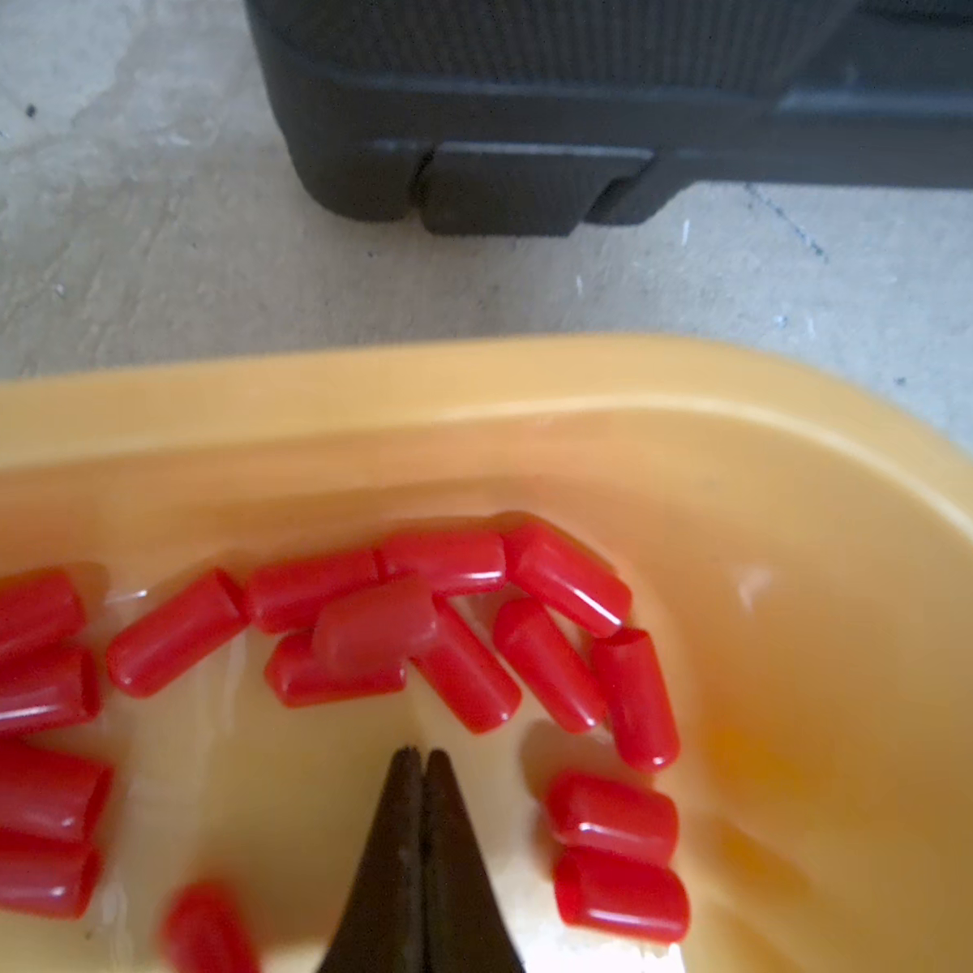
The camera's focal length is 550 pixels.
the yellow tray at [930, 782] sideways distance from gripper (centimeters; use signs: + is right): 5
